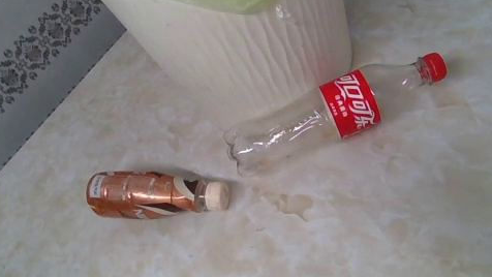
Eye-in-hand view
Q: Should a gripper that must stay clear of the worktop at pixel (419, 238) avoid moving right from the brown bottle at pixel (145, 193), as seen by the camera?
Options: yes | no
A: yes
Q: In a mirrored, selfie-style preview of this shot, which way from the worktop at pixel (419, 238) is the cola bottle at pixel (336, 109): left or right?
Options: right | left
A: right
